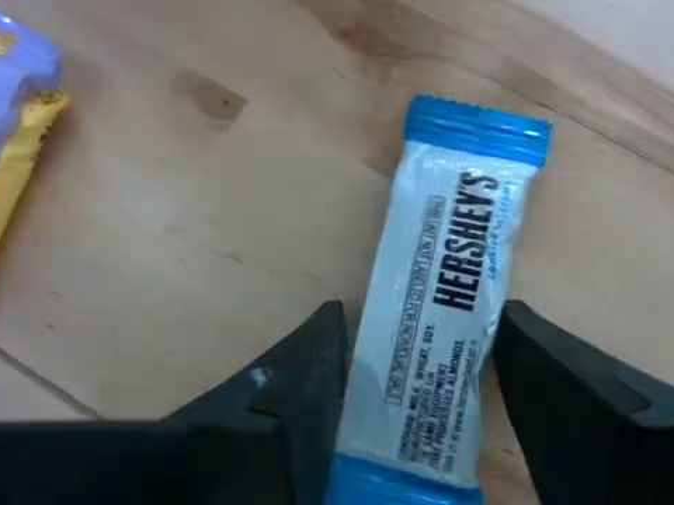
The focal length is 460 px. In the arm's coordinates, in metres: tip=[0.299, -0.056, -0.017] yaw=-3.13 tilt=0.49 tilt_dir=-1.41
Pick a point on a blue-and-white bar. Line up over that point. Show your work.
Blue-and-white bar: at (445, 300)
Going straight down, the gripper lands at: (431, 327)
Error right in the picture ≈ 0.002 m
Error up in the picture ≈ 0.006 m
Picture right, in the arm's axes = (cos(yaw), sin(yaw)) = (cos(-3.13), sin(-3.13)) = (-1.000, -0.012)
Picture up, in the arm's axes = (-sin(yaw), cos(yaw)) = (0.012, -1.000)
Move = error right × picture right + error up × picture up = 0.002 × (-1.000, -0.012) + 0.006 × (0.012, -1.000) = (-0.002, -0.006) m
Target = tip + move = (0.299, -0.056) + (-0.002, -0.006) = (0.297, -0.062) m
Length of the move = √((-0.002)² + (-0.006)²) = 0.006 m
Lined up before moving (within 0.02 m)? 0.006 < 0.02, so yes
